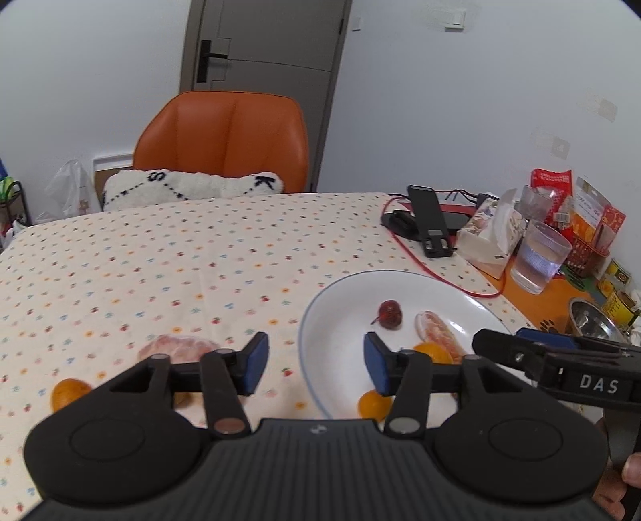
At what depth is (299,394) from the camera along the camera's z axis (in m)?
0.21

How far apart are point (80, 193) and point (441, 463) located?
1618mm

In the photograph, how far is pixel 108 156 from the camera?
48.38 inches

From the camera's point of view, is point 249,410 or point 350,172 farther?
point 350,172

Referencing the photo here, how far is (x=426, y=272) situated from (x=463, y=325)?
0.12m

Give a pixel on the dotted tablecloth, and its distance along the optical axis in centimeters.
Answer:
(160,256), 31.5 centimeters

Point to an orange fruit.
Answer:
(68, 393)

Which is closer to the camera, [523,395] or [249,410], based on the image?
[523,395]

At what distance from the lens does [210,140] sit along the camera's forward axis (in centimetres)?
70.8

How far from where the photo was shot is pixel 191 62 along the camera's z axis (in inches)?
45.23

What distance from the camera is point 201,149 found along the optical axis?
0.71 metres

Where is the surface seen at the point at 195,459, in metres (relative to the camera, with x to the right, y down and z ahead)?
(-0.025, 0.039, 0.047)

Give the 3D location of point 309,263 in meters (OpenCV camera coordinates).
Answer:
(-0.010, -0.005, 0.353)

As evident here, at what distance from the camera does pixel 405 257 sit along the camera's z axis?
40.2 centimetres

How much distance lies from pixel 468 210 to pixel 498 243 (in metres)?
0.30

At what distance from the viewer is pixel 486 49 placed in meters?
0.69

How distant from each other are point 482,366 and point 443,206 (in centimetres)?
60.4

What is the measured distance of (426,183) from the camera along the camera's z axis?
1.10 meters

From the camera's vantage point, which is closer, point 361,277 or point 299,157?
point 361,277
